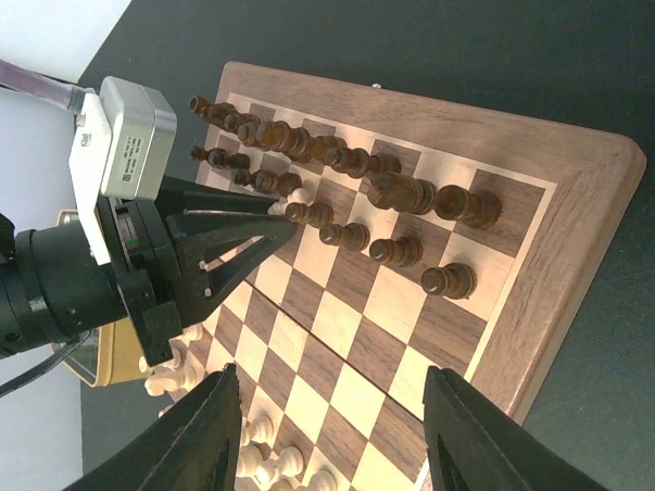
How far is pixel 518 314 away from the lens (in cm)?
17.3

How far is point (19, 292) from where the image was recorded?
0.616ft

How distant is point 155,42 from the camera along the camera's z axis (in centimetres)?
48.4

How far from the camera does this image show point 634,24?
170 mm

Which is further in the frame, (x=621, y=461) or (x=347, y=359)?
(x=347, y=359)

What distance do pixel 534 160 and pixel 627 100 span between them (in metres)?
0.044

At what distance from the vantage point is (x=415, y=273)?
207 millimetres

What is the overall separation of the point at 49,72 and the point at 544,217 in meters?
0.855

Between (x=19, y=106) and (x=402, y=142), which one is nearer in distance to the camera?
(x=402, y=142)

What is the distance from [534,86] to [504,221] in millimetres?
68

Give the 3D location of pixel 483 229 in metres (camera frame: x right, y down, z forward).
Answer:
(0.067, -0.007, 0.184)

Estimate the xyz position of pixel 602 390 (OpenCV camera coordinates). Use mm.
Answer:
(111, 59, 172)

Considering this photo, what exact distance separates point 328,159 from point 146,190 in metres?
0.081

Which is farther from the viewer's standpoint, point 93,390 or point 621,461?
point 93,390

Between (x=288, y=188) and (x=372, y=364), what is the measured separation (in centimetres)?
11.4

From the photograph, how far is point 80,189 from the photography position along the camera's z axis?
0.574ft

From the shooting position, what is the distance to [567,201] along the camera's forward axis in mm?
162

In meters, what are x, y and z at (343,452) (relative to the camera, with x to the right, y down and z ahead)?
(0.009, 0.114, 0.233)

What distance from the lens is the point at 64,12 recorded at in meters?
0.605

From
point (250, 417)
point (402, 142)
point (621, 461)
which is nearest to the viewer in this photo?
point (621, 461)

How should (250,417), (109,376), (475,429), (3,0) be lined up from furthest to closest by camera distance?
1. (3,0)
2. (109,376)
3. (250,417)
4. (475,429)

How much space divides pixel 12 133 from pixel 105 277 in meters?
0.681

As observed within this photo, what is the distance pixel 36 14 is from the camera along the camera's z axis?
1.971ft
